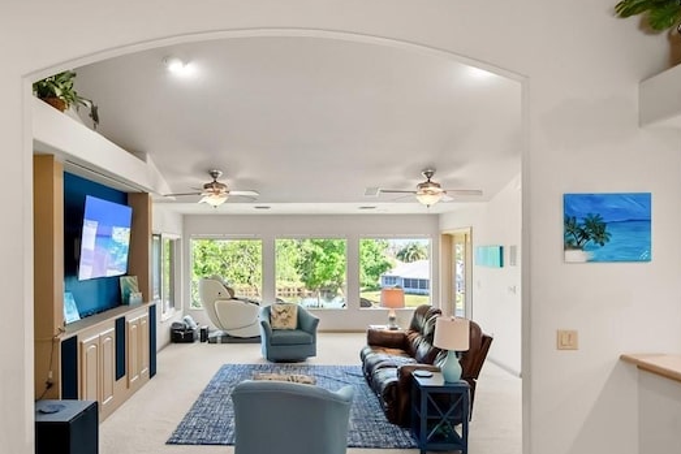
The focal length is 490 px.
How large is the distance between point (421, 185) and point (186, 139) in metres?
2.68

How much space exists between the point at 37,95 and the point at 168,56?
3.58 ft

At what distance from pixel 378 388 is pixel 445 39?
3.35 metres

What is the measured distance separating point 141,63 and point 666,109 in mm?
3820

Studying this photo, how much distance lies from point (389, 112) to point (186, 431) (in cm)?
355

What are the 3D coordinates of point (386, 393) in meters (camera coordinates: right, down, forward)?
(0.41, 1.51, 4.40)

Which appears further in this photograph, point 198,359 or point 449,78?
point 198,359

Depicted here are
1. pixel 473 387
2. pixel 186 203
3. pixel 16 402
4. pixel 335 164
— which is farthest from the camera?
pixel 186 203

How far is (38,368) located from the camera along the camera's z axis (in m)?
3.49

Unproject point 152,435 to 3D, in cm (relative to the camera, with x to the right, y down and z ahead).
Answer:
(-160, 178, 407)

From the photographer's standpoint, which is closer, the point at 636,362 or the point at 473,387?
the point at 636,362

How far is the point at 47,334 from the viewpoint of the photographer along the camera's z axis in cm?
353

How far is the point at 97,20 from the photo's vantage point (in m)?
2.58

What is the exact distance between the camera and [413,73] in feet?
14.4

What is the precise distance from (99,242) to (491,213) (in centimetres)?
517

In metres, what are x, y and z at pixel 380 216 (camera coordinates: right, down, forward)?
(0.77, -0.20, 9.49)

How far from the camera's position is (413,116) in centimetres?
505

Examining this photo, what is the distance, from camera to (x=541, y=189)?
2.64 m

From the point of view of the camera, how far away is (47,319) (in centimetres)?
354

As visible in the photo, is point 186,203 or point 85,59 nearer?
point 85,59

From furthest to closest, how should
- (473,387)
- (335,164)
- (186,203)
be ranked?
(186,203)
(335,164)
(473,387)

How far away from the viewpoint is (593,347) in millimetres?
2634

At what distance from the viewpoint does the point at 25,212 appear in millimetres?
2540
